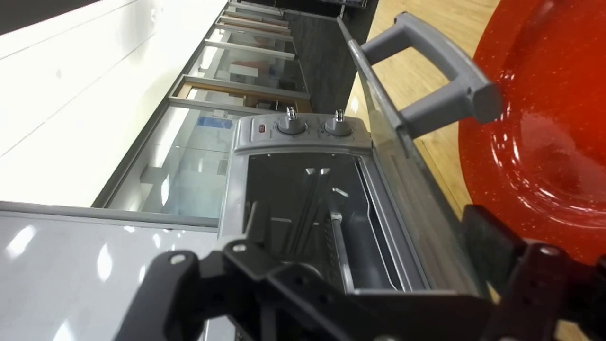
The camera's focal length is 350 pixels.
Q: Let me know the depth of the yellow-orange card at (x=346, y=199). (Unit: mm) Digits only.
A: no yellow-orange card in this image
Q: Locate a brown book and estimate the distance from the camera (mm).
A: can't see any brown book
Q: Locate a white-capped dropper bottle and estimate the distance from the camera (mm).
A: not in this picture
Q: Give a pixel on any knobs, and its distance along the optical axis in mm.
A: (x=291, y=123), 443mm
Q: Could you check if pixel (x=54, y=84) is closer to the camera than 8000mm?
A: yes
